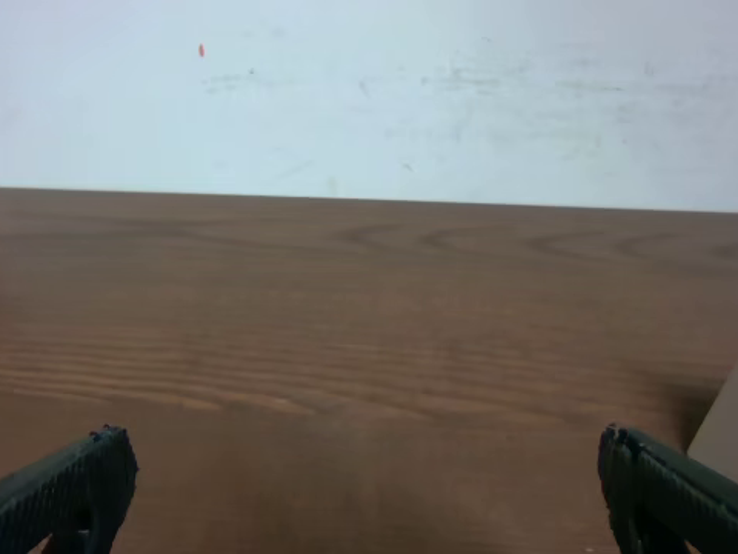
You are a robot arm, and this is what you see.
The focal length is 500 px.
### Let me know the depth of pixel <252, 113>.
0.563 m.

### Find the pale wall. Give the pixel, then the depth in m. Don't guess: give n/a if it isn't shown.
<375, 93>, 0.548 m

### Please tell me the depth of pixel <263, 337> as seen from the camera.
0.384 m.

